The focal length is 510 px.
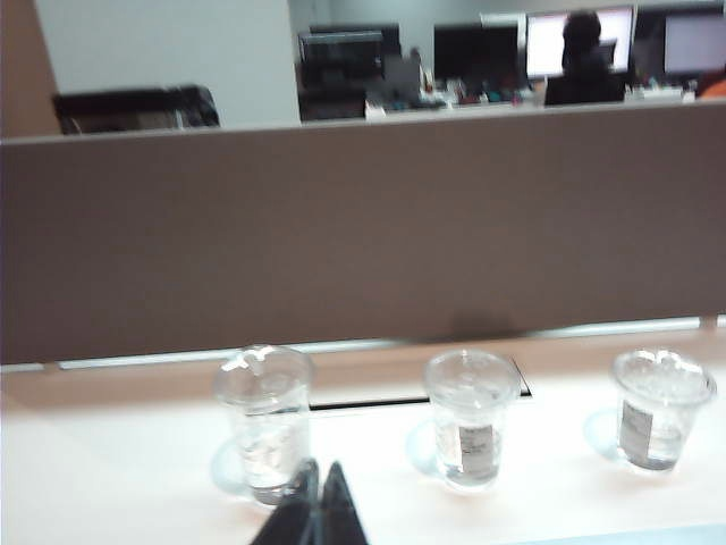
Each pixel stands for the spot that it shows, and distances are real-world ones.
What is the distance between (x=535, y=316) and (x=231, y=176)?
1.574ft

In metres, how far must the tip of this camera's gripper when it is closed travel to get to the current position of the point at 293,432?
0.427

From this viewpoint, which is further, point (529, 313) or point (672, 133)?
point (529, 313)

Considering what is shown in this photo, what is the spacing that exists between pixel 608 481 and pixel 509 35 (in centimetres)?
373.9

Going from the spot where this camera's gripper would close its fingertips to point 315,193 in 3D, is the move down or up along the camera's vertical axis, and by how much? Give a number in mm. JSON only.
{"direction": "up", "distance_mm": 143}

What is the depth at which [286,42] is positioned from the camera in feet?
6.876

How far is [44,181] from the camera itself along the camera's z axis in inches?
25.78

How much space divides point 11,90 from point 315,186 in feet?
5.424

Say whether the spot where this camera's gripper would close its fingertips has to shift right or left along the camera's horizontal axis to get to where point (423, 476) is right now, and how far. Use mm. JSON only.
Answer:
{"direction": "right", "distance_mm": 65}

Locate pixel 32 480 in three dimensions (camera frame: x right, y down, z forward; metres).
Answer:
(-0.389, 0.236, 0.588)

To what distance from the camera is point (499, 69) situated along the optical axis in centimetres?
376.2

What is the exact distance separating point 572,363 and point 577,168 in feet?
0.903

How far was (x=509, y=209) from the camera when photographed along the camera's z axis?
2.263ft

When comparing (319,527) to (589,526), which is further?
(589,526)

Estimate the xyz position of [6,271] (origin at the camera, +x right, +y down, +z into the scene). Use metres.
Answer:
(-0.507, -0.003, 0.716)

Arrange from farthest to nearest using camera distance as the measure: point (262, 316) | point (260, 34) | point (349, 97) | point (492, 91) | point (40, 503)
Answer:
point (492, 91) > point (349, 97) > point (260, 34) > point (262, 316) > point (40, 503)

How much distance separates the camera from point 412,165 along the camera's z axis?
2.153 feet

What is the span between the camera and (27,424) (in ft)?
2.244

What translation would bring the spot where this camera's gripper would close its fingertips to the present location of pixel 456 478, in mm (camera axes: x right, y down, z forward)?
(96, 174, 441)

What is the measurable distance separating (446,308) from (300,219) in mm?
253

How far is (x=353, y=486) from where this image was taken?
55.5cm

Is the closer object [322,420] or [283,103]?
[322,420]

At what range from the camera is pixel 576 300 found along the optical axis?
764 mm

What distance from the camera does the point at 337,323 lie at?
2.537 ft

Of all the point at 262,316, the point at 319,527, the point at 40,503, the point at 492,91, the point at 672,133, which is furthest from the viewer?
the point at 492,91

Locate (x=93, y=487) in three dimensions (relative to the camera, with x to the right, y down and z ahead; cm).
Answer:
(-31.0, 23.8, 57.5)

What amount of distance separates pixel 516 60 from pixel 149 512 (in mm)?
3869
